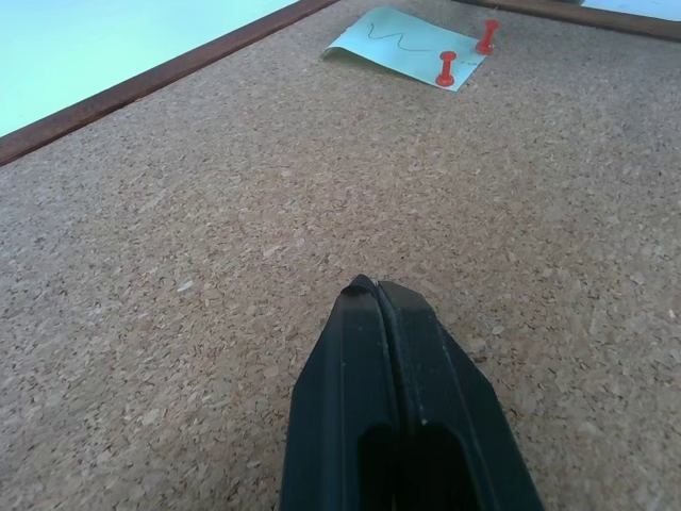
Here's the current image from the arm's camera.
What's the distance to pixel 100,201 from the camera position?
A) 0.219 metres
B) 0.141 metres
B
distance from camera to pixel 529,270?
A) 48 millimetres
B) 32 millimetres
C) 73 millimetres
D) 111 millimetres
D
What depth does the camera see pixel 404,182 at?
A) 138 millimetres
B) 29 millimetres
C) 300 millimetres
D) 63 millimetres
A
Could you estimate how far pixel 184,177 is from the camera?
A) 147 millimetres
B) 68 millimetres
A
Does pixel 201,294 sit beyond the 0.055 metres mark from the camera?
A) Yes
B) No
A
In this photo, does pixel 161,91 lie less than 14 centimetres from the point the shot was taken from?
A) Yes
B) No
B
